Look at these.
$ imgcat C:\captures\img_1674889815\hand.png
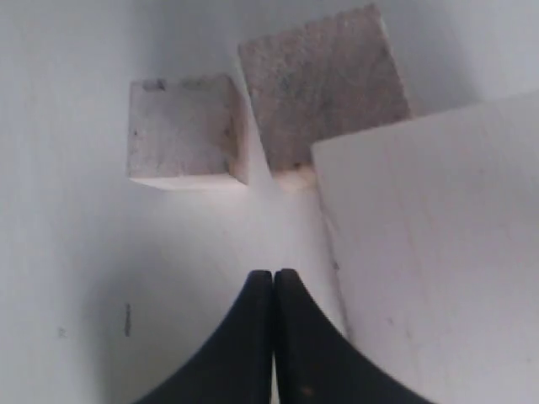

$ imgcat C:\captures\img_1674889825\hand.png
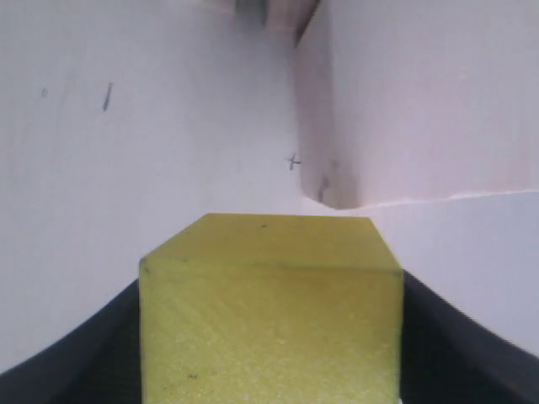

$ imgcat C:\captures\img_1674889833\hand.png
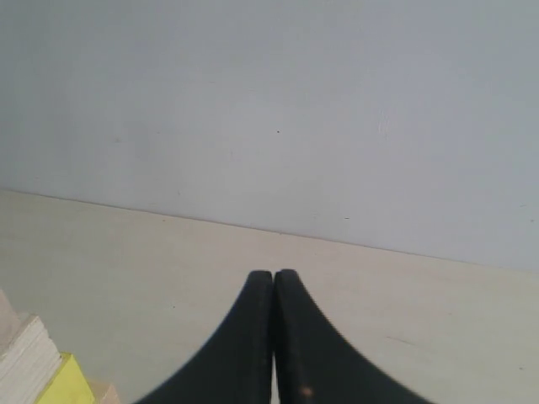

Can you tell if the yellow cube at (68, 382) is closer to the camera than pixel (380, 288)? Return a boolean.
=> True
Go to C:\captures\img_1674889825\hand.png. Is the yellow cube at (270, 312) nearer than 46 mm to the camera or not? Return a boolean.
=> False
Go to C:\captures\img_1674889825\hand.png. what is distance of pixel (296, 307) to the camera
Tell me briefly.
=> 86 mm.
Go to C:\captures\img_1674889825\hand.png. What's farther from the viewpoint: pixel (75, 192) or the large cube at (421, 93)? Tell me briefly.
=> Farther: pixel (75, 192)
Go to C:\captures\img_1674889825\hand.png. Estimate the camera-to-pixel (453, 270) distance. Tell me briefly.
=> 246 mm from the camera.
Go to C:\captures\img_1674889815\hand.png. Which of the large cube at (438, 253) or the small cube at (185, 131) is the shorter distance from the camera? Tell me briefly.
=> That would be the large cube.
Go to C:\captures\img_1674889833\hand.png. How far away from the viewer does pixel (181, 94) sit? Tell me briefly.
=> Around 532 mm.
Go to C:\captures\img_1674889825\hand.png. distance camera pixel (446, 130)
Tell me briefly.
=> The depth is 155 mm.
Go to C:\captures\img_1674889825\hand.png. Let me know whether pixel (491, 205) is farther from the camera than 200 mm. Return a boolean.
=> True
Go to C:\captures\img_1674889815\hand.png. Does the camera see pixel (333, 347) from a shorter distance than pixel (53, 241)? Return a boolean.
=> True
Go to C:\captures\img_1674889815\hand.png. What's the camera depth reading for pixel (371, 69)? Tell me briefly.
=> Somewhere near 141 mm.
